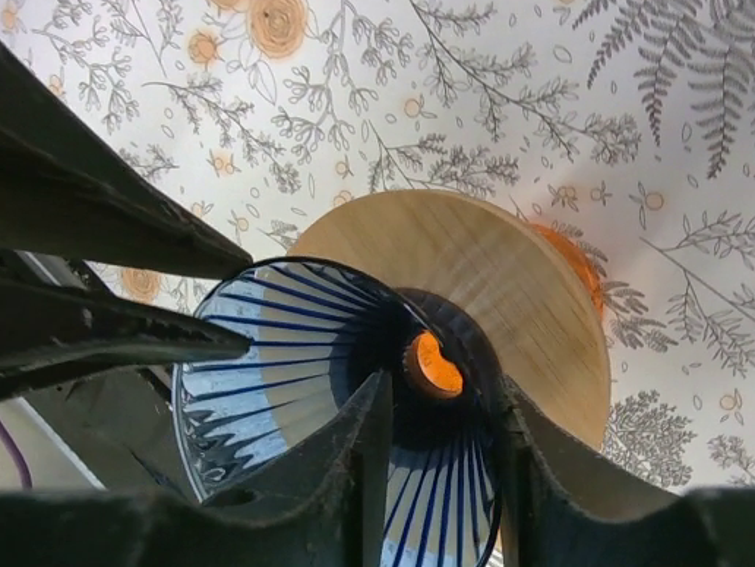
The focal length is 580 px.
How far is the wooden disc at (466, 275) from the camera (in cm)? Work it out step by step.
True span: about 9.2 cm
Opposite edges: (351, 201), (609, 367)
Apparent span = sqrt((609 - 351)^2 + (367 - 201)^2) = 307 px
Depth = focal length * true span / apparent span = 580 * 9.2 / 307 = 17.4 cm
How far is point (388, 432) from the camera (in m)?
0.136
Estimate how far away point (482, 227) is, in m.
0.163
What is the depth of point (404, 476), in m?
0.174
